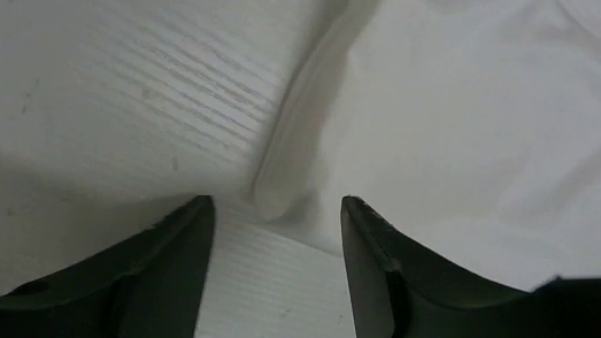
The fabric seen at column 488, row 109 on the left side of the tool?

No

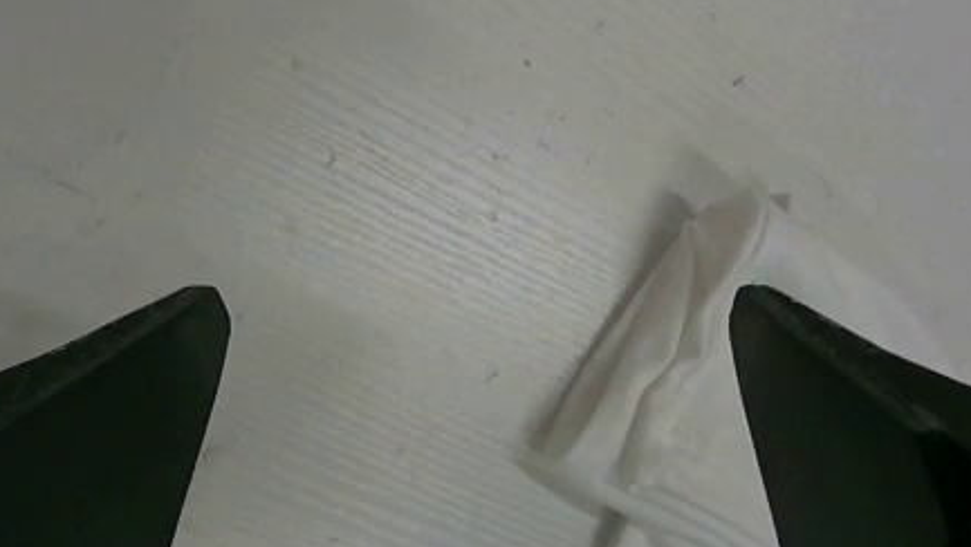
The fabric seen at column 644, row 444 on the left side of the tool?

No

